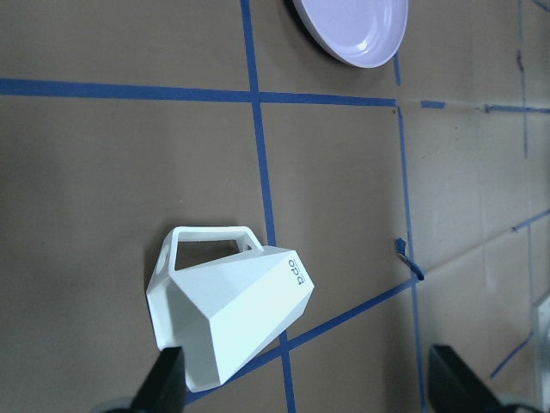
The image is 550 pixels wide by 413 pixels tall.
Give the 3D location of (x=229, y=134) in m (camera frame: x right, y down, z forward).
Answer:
(-0.041, -0.059, 0.331)

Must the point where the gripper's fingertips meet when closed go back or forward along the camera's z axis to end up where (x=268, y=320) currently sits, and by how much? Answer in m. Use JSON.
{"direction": "forward", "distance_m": 0.096}

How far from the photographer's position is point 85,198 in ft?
0.80

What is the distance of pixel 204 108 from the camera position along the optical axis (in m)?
0.31

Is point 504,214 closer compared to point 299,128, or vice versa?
point 299,128

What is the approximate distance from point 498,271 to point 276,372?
61.7 cm

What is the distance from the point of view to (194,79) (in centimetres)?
30.7

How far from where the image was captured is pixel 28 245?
0.22 metres

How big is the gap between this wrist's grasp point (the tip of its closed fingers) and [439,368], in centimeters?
5.0

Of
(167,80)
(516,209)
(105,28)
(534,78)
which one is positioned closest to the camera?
(105,28)

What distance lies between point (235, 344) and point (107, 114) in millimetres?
166

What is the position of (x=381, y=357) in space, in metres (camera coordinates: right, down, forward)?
(0.130, 0.191, 0.502)

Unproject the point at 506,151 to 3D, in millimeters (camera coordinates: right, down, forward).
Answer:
(474, -114, 826)

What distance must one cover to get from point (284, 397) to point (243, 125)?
25.2 centimetres

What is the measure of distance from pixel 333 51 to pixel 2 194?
31.7 centimetres

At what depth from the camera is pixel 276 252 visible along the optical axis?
29.5cm

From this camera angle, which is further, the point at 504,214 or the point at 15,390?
the point at 504,214

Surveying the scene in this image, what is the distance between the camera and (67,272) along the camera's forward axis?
0.24 m

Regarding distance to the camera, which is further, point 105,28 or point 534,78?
point 534,78

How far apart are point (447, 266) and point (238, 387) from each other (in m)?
0.45

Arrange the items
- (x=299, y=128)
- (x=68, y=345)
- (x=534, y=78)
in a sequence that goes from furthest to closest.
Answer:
(x=534, y=78)
(x=299, y=128)
(x=68, y=345)

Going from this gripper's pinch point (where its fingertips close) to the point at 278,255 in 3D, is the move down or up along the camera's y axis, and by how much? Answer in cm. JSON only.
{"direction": "up", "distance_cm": 2.3}

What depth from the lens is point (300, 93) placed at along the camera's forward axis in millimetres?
400

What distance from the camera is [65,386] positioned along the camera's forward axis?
0.760ft

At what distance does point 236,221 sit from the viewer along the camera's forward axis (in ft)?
1.09

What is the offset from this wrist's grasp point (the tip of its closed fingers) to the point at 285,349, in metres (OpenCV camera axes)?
(-0.005, 0.076, 0.211)

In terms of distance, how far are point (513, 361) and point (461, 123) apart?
52.3 cm
